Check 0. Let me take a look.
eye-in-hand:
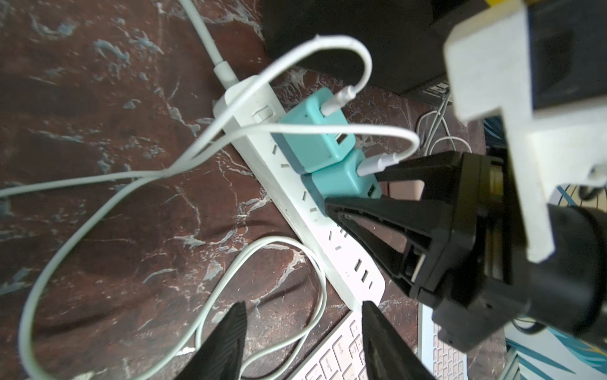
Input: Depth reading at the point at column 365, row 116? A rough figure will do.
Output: 0.26 m
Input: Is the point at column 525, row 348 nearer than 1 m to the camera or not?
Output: yes
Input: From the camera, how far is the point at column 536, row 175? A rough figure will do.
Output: 0.08 m
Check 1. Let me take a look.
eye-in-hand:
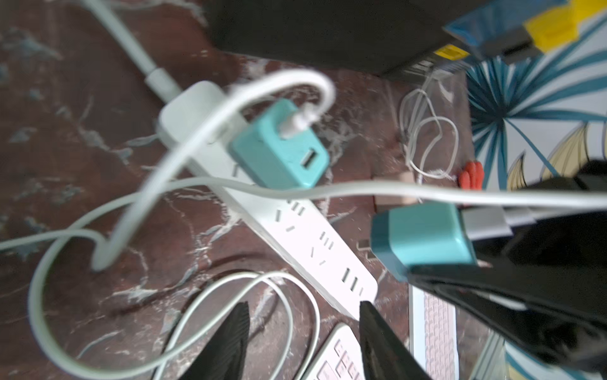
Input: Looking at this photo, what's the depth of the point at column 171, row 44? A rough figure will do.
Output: 0.14 m
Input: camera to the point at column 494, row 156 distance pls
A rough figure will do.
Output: 0.52 m
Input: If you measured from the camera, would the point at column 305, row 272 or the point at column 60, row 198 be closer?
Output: the point at column 60, row 198
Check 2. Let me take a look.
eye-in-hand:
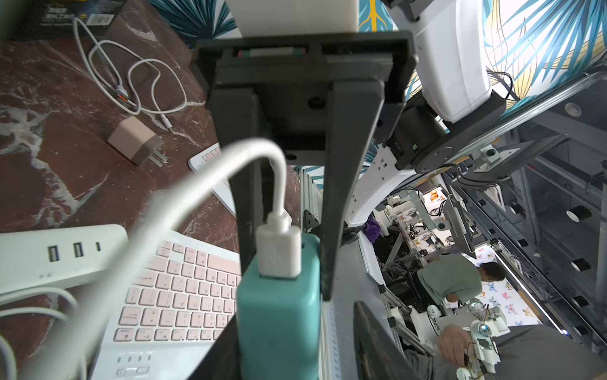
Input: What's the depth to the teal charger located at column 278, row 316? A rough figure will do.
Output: 0.06 m
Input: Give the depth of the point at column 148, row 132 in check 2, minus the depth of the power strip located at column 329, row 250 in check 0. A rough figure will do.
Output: 0.08 m
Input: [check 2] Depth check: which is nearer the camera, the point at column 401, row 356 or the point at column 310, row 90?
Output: the point at column 401, row 356
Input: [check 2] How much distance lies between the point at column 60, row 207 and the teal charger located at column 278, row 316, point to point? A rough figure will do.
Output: 0.26 m
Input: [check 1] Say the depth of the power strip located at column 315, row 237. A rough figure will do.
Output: 0.17 m
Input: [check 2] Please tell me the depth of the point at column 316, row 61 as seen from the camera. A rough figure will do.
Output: 0.09 m
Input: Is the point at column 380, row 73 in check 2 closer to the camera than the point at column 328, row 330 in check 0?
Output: yes
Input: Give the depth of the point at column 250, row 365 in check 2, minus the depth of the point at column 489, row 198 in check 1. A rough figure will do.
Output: -0.04 m
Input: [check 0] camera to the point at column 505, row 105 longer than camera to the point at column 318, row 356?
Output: no
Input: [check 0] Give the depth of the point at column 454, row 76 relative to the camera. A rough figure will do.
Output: 0.07 m
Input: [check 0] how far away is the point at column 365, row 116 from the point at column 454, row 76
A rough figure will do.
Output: 0.20 m
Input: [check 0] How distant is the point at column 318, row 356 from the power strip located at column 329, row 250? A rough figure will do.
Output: 0.09 m
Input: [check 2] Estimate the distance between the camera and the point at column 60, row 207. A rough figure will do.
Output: 0.20 m
